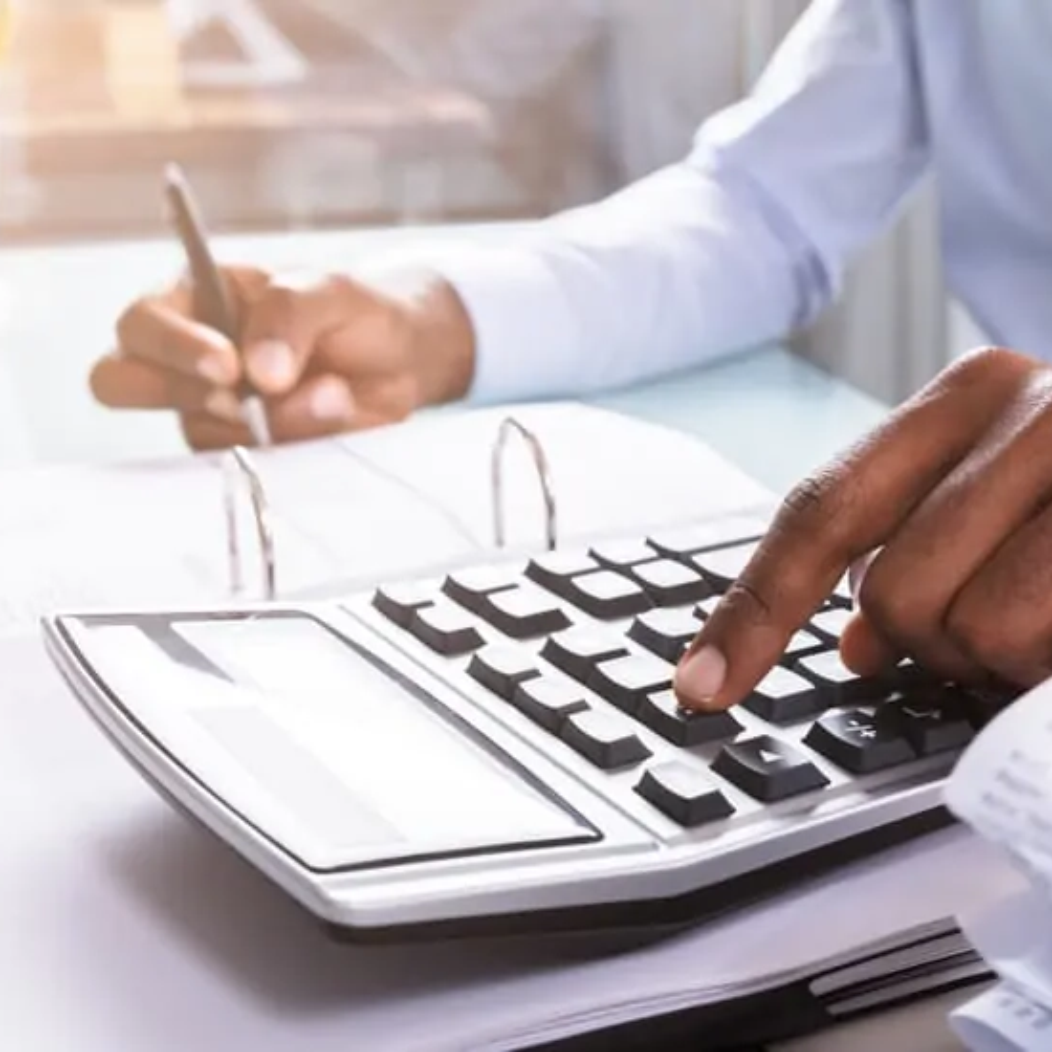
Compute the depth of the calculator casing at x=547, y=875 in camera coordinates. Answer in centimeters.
Its depth is about 52.1 cm.

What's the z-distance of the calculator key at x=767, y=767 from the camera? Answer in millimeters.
Its depth is about 560 mm.

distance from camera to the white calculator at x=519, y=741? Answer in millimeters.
581 mm or so.

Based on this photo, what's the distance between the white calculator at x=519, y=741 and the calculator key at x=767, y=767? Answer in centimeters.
Around 5.3 cm.

